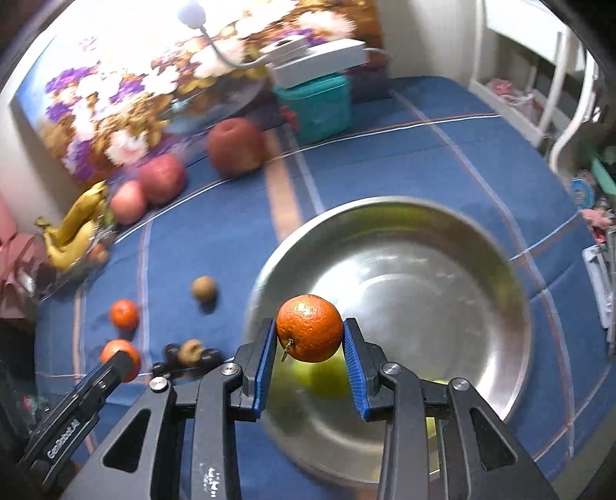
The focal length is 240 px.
Prompt: the depth at the kiwi at (189, 352)? Give it in cm. Roughly is fine. Number only.
Response: 19

Prompt: depth of the steel bowl at (481, 269)
Give it in cm. Roughly is fine. Number only.
Response: 16

Prompt: Check if the surface at (164, 248) is closer to camera than the surface at (302, 287).
Response: nope

Prompt: the depth at the surface at (439, 225)? Give it in cm. Roughly is fine. Number only.
Response: 18

